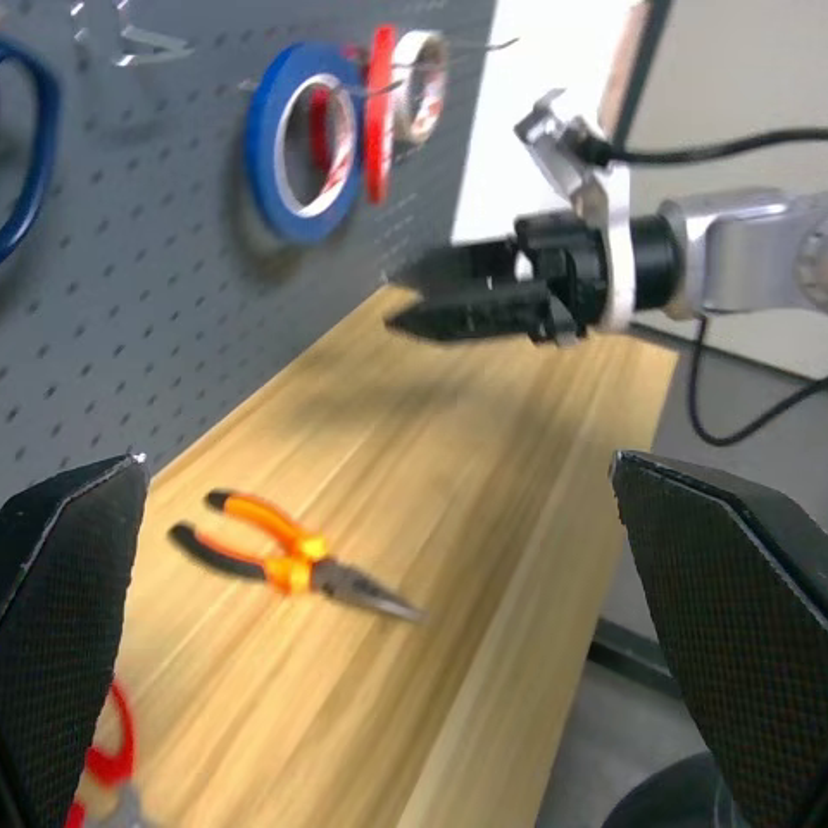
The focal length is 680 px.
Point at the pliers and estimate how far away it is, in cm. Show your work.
Pixel: (306, 568)
Opposite edges: (288, 594), (314, 534)
Size in pixels = sqrt((314 - 288)^2 + (594 - 534)^2) = 65 px
True size ≈ 4.0 cm
Distance = focal length * true size / size in pixels = 680 * 4.0 / 65 = 41.8 cm
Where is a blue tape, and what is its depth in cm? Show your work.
Pixel: (306, 64)
Opposite edges: (304, 43), (304, 244)
Size in pixels = 244 - 43 = 201 px
True size ≈ 11.5 cm
Distance = focal length * true size / size in pixels = 680 * 11.5 / 201 = 38.9 cm
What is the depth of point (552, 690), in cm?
35.7
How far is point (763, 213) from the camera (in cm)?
34.4
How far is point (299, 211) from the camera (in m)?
0.427
